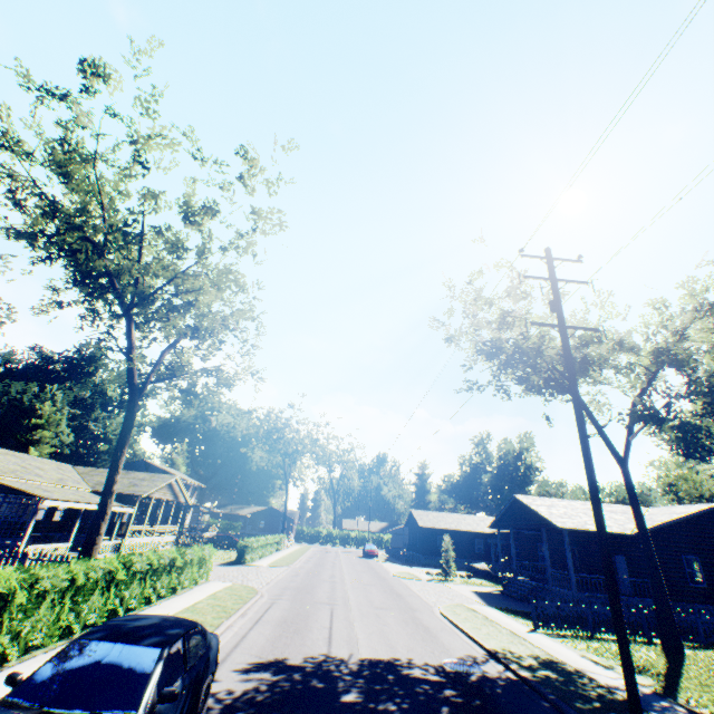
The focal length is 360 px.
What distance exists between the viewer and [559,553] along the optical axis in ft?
98.6

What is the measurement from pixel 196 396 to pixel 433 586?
21484mm

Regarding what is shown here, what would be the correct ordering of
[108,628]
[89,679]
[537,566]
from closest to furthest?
[89,679] < [108,628] < [537,566]

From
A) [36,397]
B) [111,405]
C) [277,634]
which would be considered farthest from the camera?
[111,405]

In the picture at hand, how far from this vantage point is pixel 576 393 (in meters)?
9.54

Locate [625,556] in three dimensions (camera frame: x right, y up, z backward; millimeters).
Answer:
(17497, -12987, -23281)

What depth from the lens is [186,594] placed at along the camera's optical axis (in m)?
16.0

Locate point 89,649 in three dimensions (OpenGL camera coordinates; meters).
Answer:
(-3.76, -4.12, -5.02)

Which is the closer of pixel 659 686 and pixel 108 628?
pixel 108 628

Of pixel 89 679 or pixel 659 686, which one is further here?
pixel 659 686

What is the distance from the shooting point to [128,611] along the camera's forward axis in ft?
41.3

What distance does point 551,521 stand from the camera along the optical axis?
22.3 m

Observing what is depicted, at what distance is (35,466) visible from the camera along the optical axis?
27828 mm

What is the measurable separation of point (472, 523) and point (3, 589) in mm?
51310

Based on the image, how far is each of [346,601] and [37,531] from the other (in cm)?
2456

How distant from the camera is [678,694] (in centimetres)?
955

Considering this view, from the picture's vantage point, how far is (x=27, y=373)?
5681cm

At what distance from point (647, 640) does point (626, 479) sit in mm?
6560

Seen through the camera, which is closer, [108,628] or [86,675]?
[86,675]

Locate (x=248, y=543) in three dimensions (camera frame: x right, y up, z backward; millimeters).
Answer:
(-9003, -15466, -29547)

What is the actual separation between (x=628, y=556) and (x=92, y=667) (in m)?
29.2

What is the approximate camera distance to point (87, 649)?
5016 millimetres

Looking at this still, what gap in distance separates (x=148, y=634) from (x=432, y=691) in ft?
22.7
